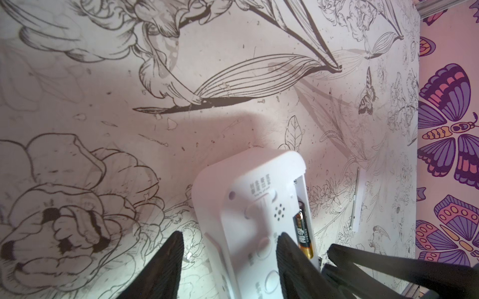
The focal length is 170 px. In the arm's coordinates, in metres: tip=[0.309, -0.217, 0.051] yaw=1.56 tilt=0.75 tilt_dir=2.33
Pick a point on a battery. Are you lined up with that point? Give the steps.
Battery: pixel (300, 215)
Where the gripper would land if it went straight down: (231, 241)
Error right in the picture ≈ 0.059 m
Error up in the picture ≈ 0.003 m
Picture right, in the arm's axes = (cos(yaw), sin(yaw)) = (cos(1.56), sin(1.56)) = (0.011, 1.000)
Picture up, in the arm's axes = (-sin(yaw), cos(yaw)) = (-1.000, 0.011)
Move = error right × picture right + error up × picture up = 0.059 × (0.011, 1.000) + 0.003 × (-1.000, 0.011) = (-0.002, 0.059) m
Goal = tip + move = (0.309, -0.217) + (-0.002, 0.059) = (0.307, -0.158) m
Distance to move = √((-0.002)² + 0.059²) = 0.059 m
Lined up (within 0.02 m)? 0.059 ≥ 0.02, so no
